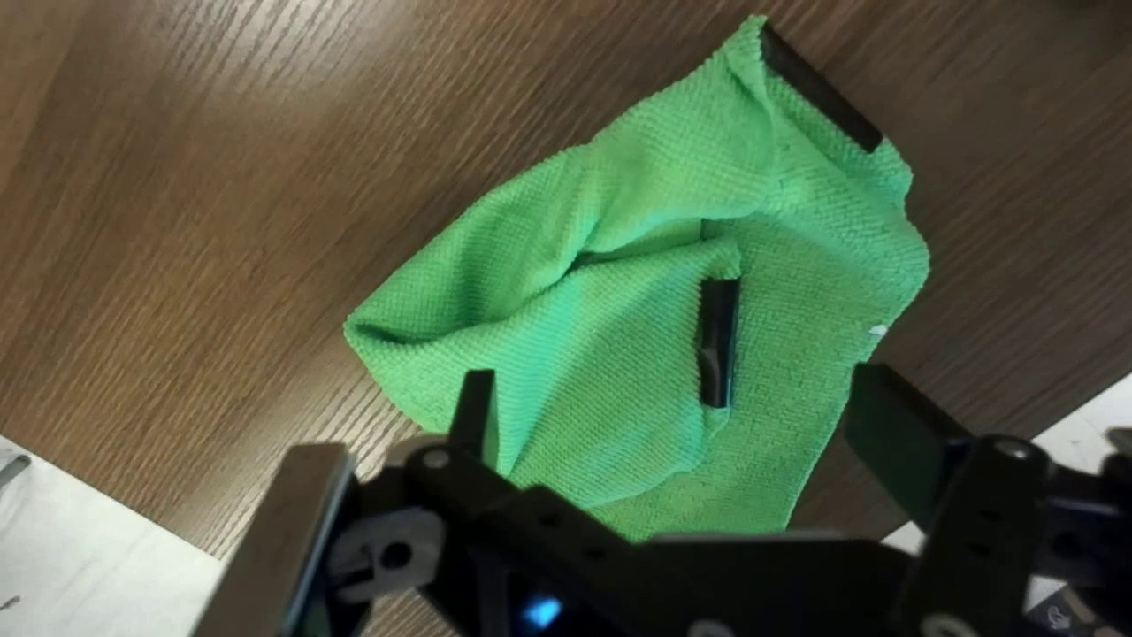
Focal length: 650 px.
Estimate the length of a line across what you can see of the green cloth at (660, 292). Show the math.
Physical size ≈ 14.7 cm
Edges: (535, 167), (820, 452)
Apparent size = √((820 − 535)² + (452 − 167)²) = 403 px
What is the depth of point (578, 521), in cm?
9.0
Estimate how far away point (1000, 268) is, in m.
0.218
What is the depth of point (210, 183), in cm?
22.4
